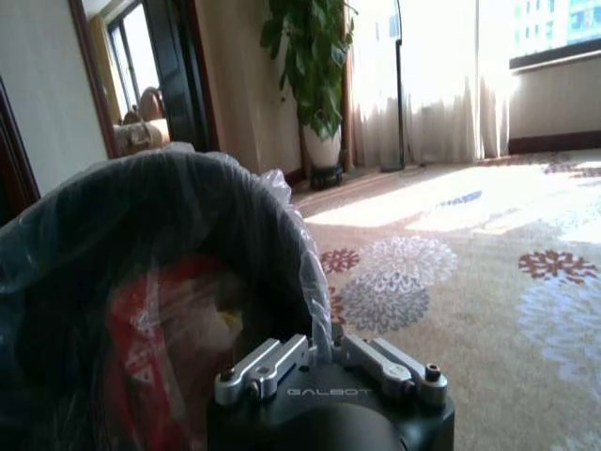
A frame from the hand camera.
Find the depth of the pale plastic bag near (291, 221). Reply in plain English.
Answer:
The camera sees the pale plastic bag near (291, 221) at a depth of 20 centimeters.
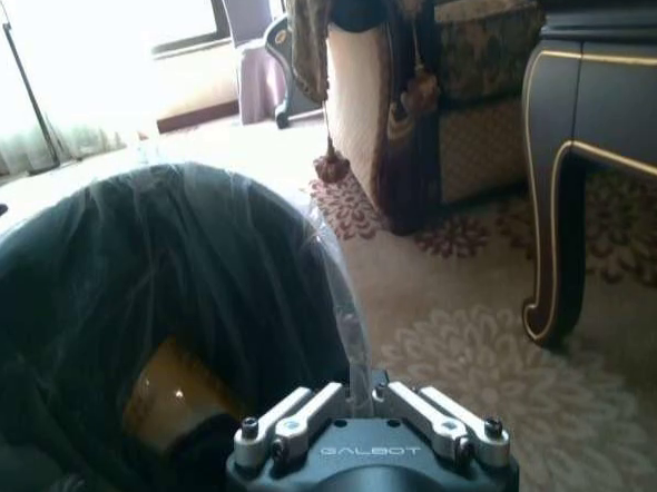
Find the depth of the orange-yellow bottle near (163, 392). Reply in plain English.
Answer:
The camera sees the orange-yellow bottle near (163, 392) at a depth of 22 centimeters.
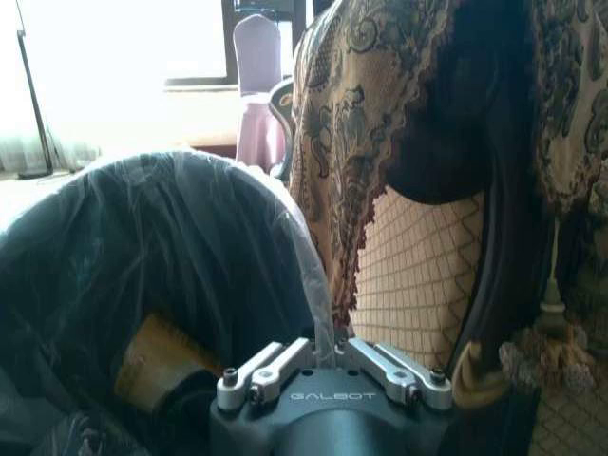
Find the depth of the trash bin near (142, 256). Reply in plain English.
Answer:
The camera sees the trash bin near (142, 256) at a depth of 23 centimeters.
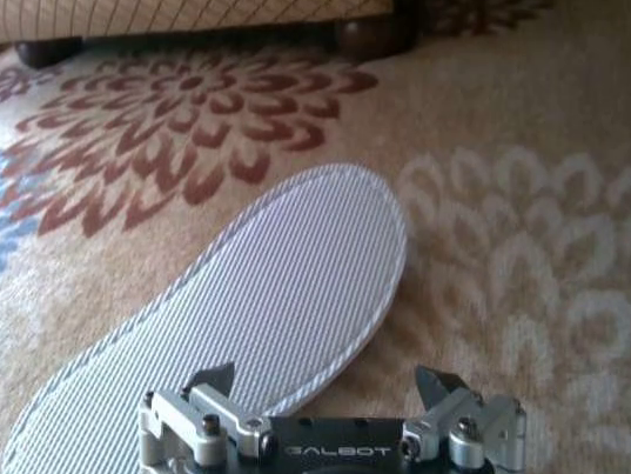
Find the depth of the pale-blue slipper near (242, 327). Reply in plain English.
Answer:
The camera sees the pale-blue slipper near (242, 327) at a depth of 25 centimeters.
